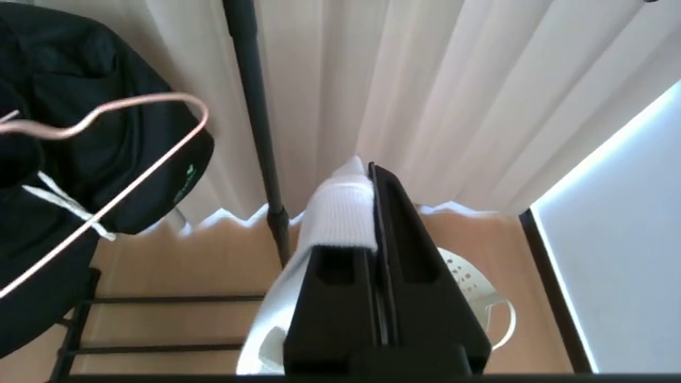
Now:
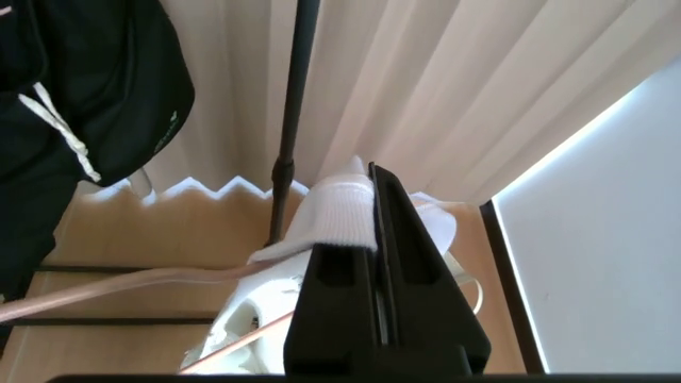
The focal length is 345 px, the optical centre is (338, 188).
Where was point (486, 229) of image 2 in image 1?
[528, 240]
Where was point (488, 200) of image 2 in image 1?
[527, 209]
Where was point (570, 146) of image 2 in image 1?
[610, 149]
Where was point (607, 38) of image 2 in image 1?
[632, 36]
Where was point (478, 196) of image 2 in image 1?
[514, 204]
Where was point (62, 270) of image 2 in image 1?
[113, 302]
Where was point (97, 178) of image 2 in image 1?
[112, 238]
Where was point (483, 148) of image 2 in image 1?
[510, 159]
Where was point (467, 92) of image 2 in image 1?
[482, 106]
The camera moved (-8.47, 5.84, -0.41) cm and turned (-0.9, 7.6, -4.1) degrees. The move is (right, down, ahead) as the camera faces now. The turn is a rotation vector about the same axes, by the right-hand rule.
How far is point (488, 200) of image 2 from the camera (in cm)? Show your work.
Match in image 1: (527, 209)
Lens distortion: small
Corrected for the turn = (527, 209) rotated by (0.9, -7.6, 4.1) degrees = (469, 214)
Disparity in x = 469 - 488 = -19 px
Pixels from centre = 469 - 338 = 131 px
Depth = (focal length · move right - pixels from centre · move ahead) / disparity = (345 · (-8.47) - 131 · (-0.41)) / (-19) = (-2922.15 - (-53.71)) / (-19) = -2868.44 / (-19) = 151.0 cm
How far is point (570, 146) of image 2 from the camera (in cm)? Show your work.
Match in image 1: (610, 149)
Lens distortion: small
Corrected for the turn = (610, 149) rotated by (0.9, -7.6, 4.1) degrees = (545, 163)
Disparity in x = 545 - 570 = -25 px
Pixels from centre = 545 - 338 = 207 px
Depth = (focal length · move right - pixels from centre · move ahead) / disparity = (345 · (-8.47) - 207 · (-0.41)) / (-25) = (-2922.15 - (-84.87)) / (-25) = -2837.28 / (-25) = 113.5 cm
